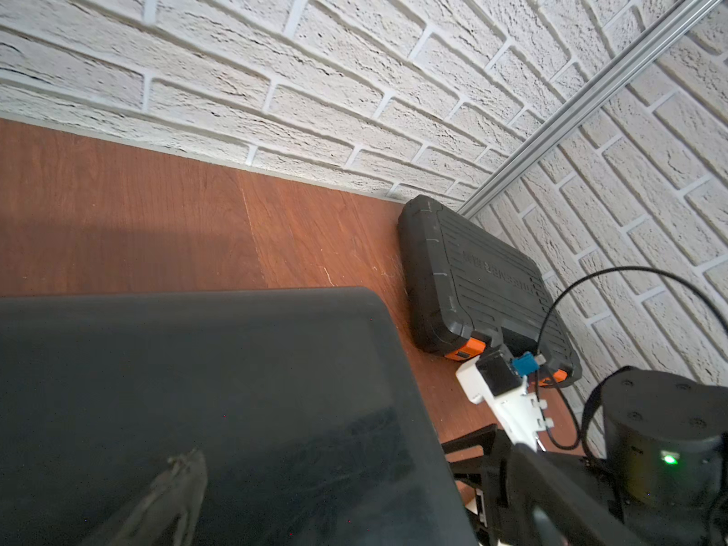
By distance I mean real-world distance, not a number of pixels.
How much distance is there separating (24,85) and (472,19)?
52.1 centimetres

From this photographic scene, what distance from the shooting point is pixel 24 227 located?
0.261 metres

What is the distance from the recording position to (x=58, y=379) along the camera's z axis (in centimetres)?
9.1

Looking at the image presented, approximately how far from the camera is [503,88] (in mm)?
543

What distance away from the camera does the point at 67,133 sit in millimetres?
324

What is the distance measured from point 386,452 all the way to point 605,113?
2.527 feet

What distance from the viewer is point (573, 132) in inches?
26.10

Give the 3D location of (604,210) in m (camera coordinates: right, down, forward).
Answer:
(0.482, -0.116, 0.623)

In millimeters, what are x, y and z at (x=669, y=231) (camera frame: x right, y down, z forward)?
(542, -68, 552)

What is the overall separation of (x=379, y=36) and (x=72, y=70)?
33.9cm

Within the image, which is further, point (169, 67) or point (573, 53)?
point (573, 53)

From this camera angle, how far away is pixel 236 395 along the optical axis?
115mm

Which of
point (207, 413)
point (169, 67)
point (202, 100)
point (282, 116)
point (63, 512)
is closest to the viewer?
point (63, 512)

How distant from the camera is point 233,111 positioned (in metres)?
0.405

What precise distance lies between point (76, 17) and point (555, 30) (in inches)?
23.97

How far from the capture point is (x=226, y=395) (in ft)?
0.370

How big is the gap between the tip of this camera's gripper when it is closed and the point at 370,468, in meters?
0.045

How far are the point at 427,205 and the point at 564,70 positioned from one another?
1.122 feet

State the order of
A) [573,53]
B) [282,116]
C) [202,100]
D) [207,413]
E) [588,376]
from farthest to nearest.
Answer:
[588,376] → [573,53] → [282,116] → [202,100] → [207,413]

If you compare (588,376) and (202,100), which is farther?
(588,376)

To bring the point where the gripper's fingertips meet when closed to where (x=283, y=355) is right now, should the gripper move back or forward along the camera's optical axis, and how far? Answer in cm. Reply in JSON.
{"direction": "forward", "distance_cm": 4.1}

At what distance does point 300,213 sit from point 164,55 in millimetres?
222

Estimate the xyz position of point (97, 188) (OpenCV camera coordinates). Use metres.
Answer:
(-0.274, -0.081, 0.313)

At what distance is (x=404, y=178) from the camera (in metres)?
0.644

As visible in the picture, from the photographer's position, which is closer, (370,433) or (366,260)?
(370,433)

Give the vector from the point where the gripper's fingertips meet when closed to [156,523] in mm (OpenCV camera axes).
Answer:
(-47, 1, -25)

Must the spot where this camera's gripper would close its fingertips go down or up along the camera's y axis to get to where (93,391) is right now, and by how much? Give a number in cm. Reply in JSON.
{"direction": "up", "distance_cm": 1.8}
